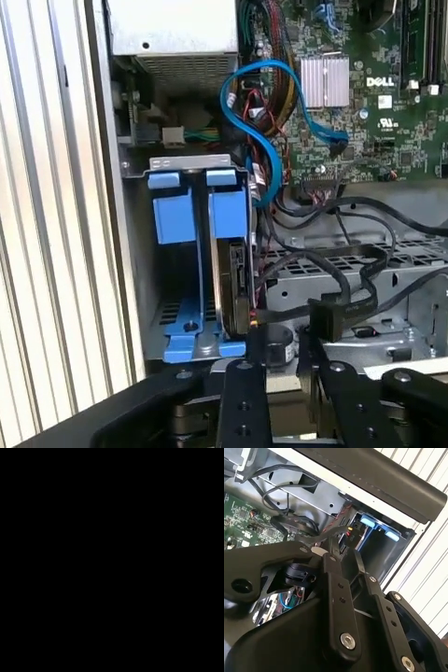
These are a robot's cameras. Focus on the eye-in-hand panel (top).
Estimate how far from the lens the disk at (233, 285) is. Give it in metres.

0.223 metres

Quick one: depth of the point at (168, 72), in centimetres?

22.4 centimetres

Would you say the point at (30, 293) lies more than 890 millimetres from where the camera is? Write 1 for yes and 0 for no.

0

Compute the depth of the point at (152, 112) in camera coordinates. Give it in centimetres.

23.7 centimetres

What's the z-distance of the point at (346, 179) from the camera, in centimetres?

34.6 centimetres

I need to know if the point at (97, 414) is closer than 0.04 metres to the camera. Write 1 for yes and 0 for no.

0

